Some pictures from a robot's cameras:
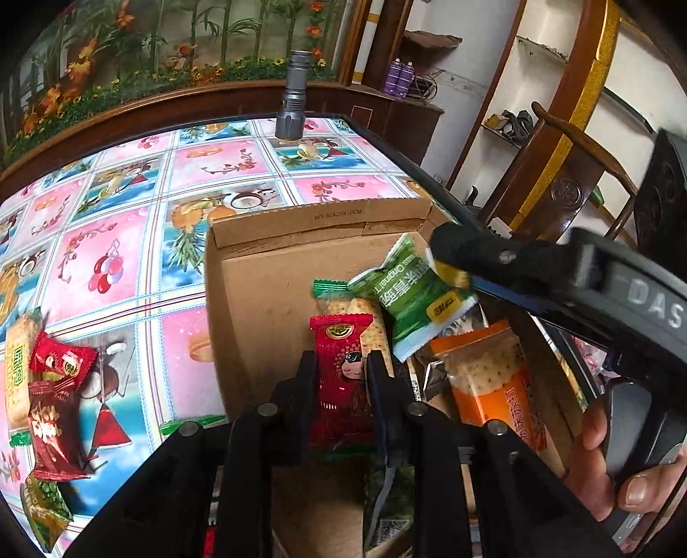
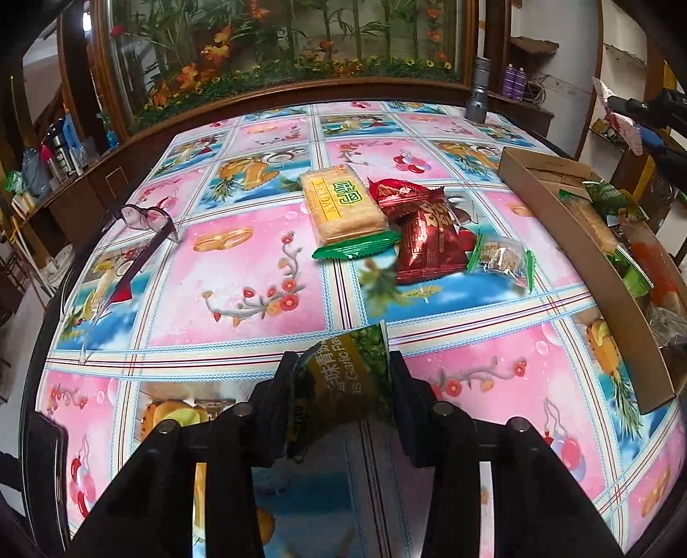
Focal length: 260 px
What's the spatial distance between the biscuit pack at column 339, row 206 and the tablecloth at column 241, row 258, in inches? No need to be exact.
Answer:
3 in
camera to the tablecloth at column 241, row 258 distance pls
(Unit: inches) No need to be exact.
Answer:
7 in
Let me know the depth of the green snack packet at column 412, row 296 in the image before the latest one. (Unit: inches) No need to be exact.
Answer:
6 in
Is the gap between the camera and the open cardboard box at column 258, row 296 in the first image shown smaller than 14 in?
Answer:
yes
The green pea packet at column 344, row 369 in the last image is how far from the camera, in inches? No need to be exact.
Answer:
4 in
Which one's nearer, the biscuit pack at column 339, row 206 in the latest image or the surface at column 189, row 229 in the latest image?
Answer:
the biscuit pack at column 339, row 206 in the latest image
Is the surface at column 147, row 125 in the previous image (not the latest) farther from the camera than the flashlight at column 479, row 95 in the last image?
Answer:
yes
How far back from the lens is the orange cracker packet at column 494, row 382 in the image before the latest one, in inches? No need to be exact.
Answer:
5 in
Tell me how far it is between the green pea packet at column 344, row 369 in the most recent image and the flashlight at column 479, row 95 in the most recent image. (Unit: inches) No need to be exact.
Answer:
23 in
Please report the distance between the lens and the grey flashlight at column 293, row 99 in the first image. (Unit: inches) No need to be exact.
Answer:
13 in
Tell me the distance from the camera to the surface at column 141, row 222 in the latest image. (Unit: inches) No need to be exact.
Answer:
8 in
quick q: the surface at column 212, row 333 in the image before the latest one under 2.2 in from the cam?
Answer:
no
